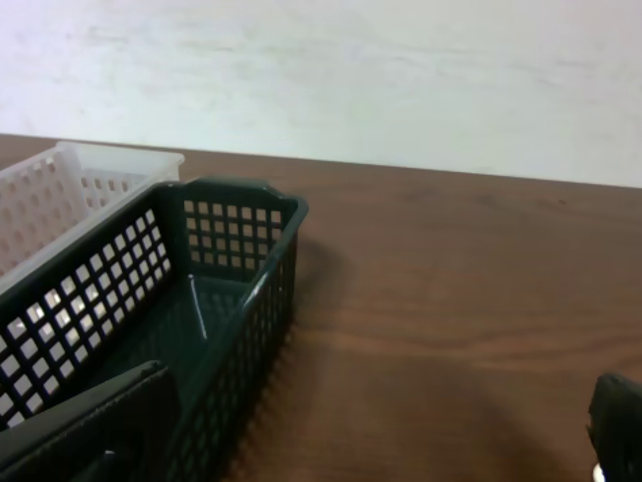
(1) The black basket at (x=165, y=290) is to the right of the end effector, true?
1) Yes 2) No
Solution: 2
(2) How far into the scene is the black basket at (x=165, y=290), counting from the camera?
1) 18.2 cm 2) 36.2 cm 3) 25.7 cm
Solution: 2
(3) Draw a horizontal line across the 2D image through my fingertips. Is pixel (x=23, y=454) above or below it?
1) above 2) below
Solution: 2
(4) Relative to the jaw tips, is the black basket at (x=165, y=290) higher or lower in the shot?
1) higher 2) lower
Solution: 1
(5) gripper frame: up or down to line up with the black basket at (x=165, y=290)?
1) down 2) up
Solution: 1
